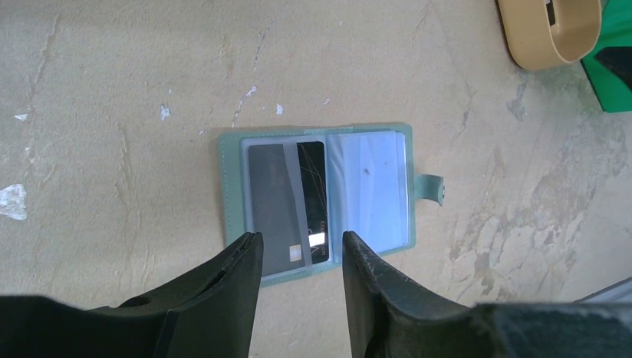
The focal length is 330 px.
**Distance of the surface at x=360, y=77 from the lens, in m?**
0.251 m

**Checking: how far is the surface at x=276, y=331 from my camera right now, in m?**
0.230 m

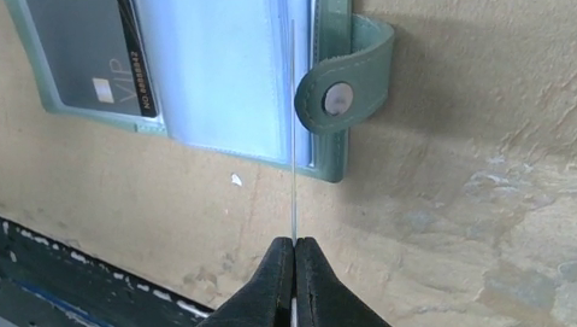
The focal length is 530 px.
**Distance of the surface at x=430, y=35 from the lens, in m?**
0.157 m

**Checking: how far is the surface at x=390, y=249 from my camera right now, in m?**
0.206 m

